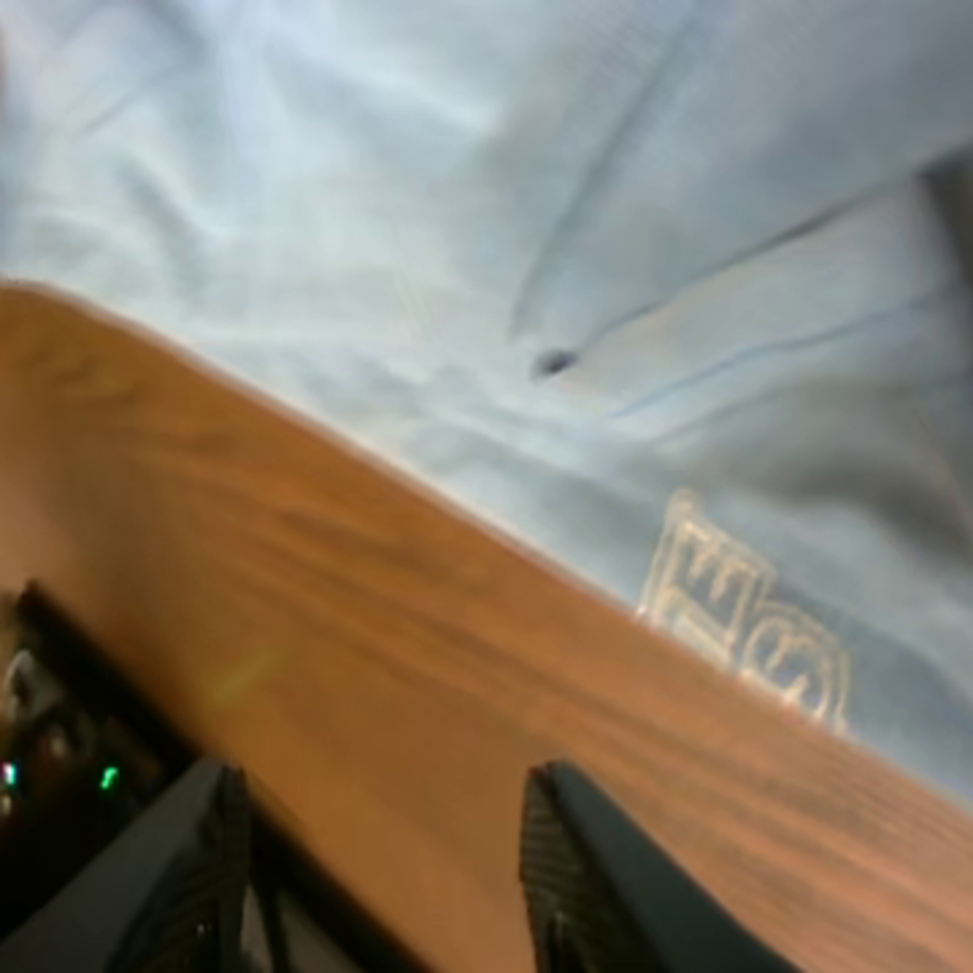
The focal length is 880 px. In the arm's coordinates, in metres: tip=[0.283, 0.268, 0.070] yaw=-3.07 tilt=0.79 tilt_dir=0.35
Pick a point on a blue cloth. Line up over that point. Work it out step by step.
Blue cloth: pixel (536, 228)
Where the gripper would land: (729, 491)
Gap right in the image ≈ -0.043 m
Gap up in the image ≈ 0.033 m
Image right, in the arm's axes = (cos(yaw), sin(yaw)) = (cos(-3.07), sin(-3.07)) = (-0.997, -0.072)
Image up, in the arm's axes = (-sin(yaw), cos(yaw)) = (0.072, -0.997)
Move = gap right × image right + gap up × image up = -0.043 × (-0.997, -0.072) + 0.033 × (0.072, -0.997) = (0.045, -0.030) m
Target = tip + move = (0.283, 0.268) + (0.045, -0.030) = (0.328, 0.238) m
Distance to move = √(0.045² + (-0.030)²) = 0.054 m
Lined up before moving (within 0.02 m)? 0.054 ≥ 0.02, so no
